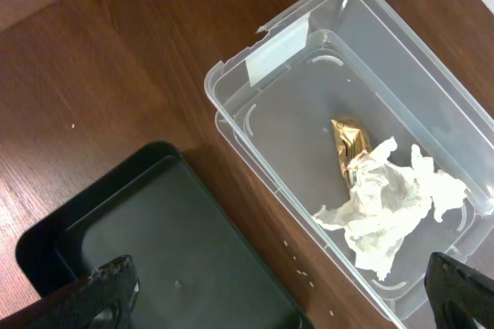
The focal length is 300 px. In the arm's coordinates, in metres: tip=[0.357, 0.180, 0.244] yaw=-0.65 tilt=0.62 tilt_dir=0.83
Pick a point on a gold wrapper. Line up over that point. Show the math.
Gold wrapper: at (351, 137)
Where the gripper would land: (268, 228)
Gap right in the image ≈ 0.090 m
Gap up in the image ≈ 0.102 m
Image right, in the arm's axes = (cos(yaw), sin(yaw)) = (cos(-0.65), sin(-0.65)) = (0.796, -0.605)
Image up, in the arm's axes = (-sin(yaw), cos(yaw)) = (0.605, 0.796)
Move = gap right × image right + gap up × image up = 0.090 × (0.796, -0.605) + 0.102 × (0.605, 0.796) = (0.133, 0.027) m
Goal = tip + move = (0.357, 0.180) + (0.133, 0.027) = (0.490, 0.207) m
Length of the move = √(0.133² + 0.027²) = 0.136 m
Lined up before moving (within 0.02 m)? 0.136 ≥ 0.02, so no
